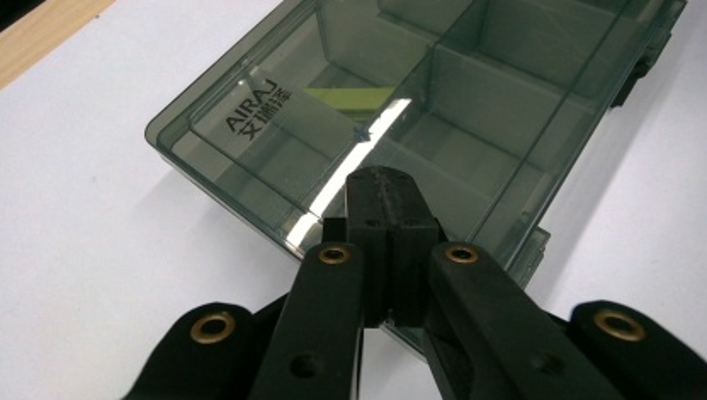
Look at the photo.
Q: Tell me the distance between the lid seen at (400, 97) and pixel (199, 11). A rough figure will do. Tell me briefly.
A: 7 in or so.
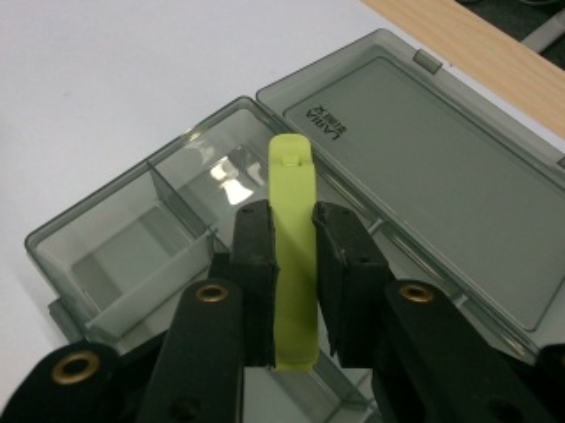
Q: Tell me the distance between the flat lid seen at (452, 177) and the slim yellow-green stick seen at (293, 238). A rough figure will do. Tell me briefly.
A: 7 in or so.
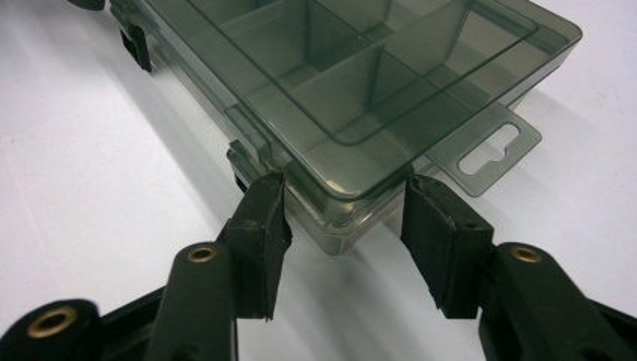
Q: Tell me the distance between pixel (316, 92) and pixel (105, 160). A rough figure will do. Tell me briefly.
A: 4 in or so.
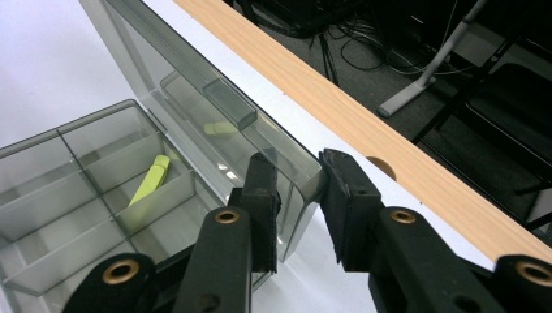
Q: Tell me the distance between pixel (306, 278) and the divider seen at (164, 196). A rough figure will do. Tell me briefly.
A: 5 in or so.
